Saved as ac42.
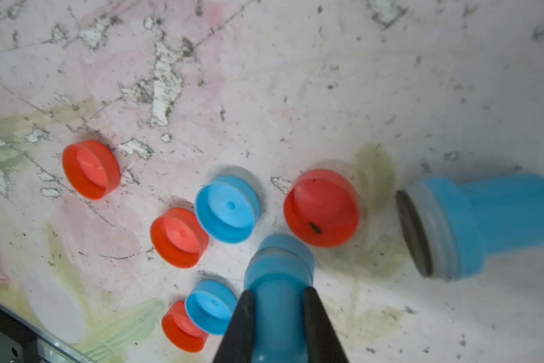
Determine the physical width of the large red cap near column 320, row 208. approx. 2.7 cm
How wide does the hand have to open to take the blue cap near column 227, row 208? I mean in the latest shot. approx. 2.6 cm
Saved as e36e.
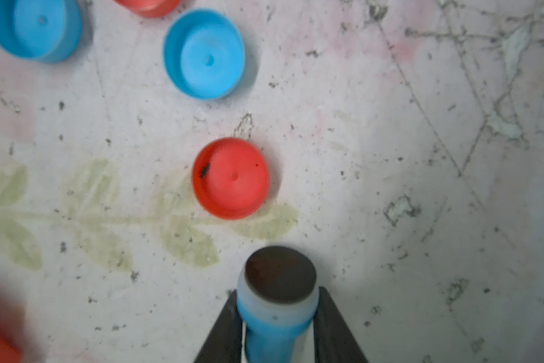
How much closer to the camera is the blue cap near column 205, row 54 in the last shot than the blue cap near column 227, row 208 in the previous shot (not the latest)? 2.2 cm
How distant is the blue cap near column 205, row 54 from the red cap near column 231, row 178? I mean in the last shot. approx. 4.1 cm
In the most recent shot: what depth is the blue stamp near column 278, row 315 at approx. 7.5 cm
